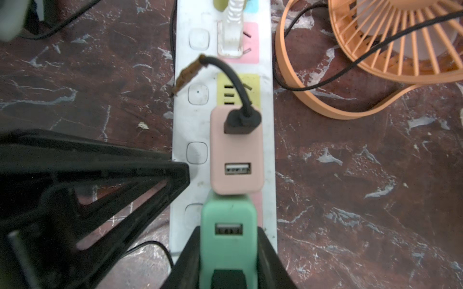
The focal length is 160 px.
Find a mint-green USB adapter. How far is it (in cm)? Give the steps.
Pixel: (229, 214)
Endpoints: (200, 239), (257, 239)
Apparent size = 257 − 200 = 57 px
Actual size ≈ 2.5 cm
Distance from the camera = focal length × actual size / apparent size = 160 × 2.5 / 57 = 7.0 cm
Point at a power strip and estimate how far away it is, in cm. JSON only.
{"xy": [196, 99], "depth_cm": 12.5}
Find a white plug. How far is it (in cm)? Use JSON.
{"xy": [230, 26], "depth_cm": 11.1}
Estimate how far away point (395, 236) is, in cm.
15.8
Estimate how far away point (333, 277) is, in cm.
14.9
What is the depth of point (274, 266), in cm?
6.5
